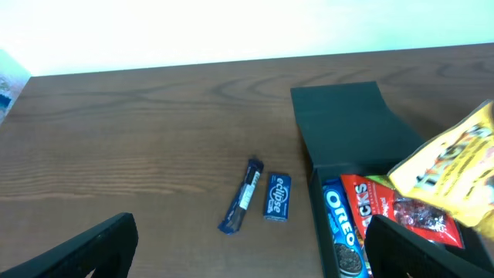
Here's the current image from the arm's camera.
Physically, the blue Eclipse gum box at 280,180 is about 0.08m in length.
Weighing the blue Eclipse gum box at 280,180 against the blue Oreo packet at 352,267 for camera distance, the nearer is the blue Oreo packet.
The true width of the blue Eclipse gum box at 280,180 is 0.04m.
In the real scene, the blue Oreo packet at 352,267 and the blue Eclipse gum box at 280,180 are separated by 0.17m, point to point.
